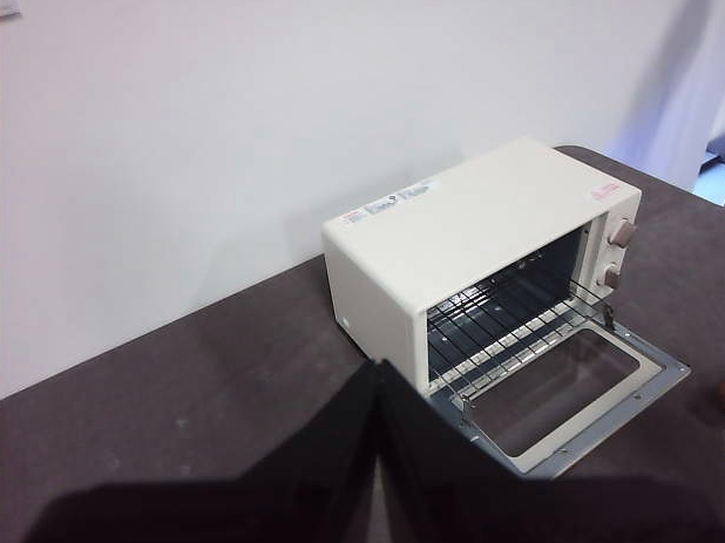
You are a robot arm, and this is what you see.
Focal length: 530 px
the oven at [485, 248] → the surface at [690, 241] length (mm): 503
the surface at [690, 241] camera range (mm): 891
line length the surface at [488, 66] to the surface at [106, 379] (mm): 809
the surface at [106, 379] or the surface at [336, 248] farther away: surface at [106, 379]
